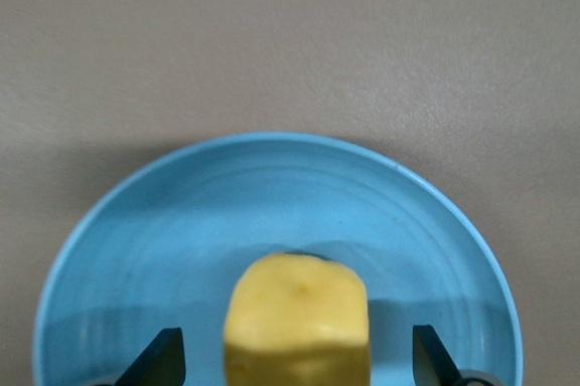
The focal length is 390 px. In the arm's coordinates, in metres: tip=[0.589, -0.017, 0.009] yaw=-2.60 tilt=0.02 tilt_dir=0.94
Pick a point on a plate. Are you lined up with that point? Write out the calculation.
Plate: pixel (155, 259)
Spot straight below the gripper: (298, 337)
Offset right in the picture ~ -0.061 m
Offset up in the picture ~ 0.033 m
Picture right, in the arm's axes = (cos(yaw), sin(yaw)) = (cos(-2.60), sin(-2.60)) = (-0.857, -0.516)
Picture up, in the arm's axes = (-sin(yaw), cos(yaw)) = (0.516, -0.857)
Move = offset right * picture right + offset up * picture up = -0.061 * (-0.857, -0.516) + 0.033 * (0.516, -0.857) = (0.069, 0.003) m
Goal = tip + move = (0.589, -0.017) + (0.069, 0.003) = (0.658, -0.014) m
Length of the move = sqrt(0.069**2 + 0.003**2) = 0.069 m
Lined up (within 0.02 m)? 0.069 >= 0.02, so no
